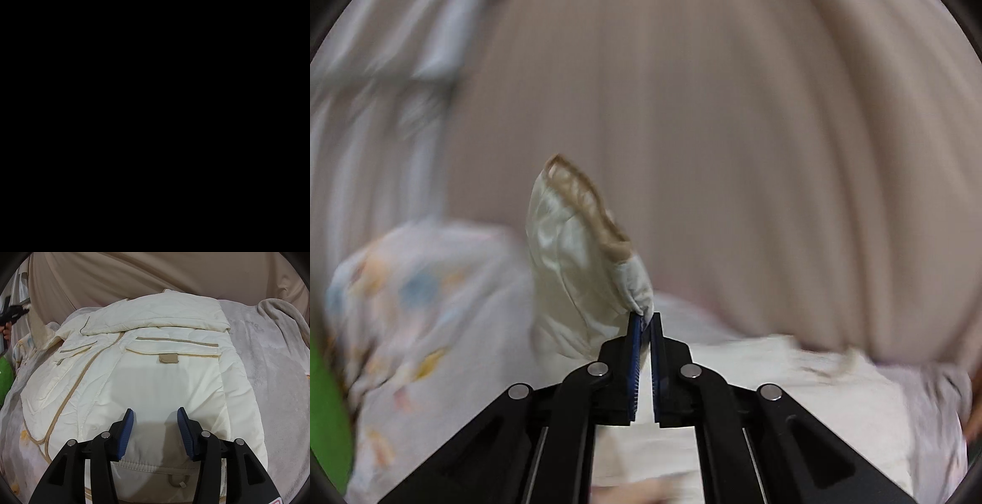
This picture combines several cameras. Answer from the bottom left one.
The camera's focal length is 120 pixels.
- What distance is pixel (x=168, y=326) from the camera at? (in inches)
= 9.0
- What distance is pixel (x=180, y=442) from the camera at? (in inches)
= 3.5
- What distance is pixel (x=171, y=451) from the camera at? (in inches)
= 3.3
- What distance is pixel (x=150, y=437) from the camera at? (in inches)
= 3.8
